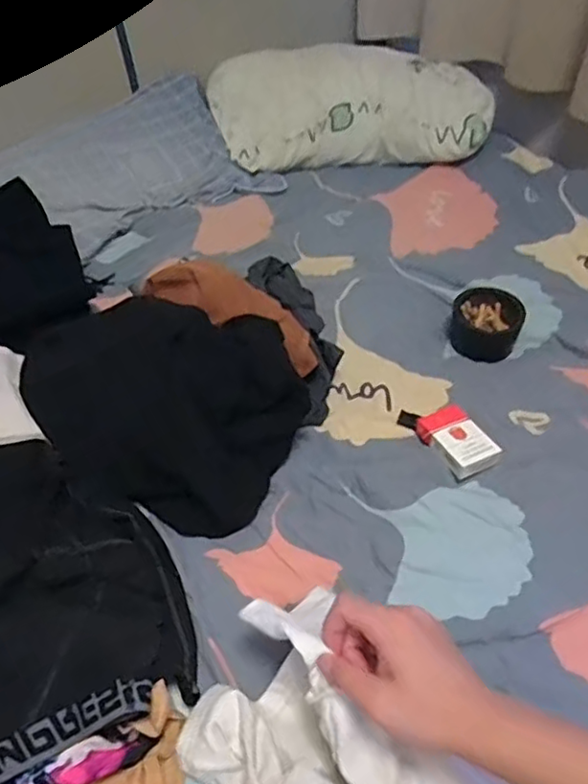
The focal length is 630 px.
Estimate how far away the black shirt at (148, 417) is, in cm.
74.1
